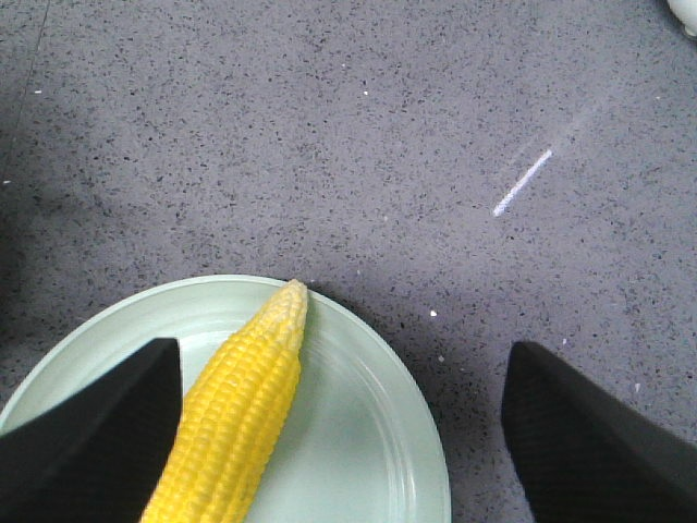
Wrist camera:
[request] To slide the corn toward the centre of the photo, which side of it should I push, left or right?
[reply] Left
[request] Of the two sideways gaps around the corn, is the gap to the left border the larger one?
[reply] No
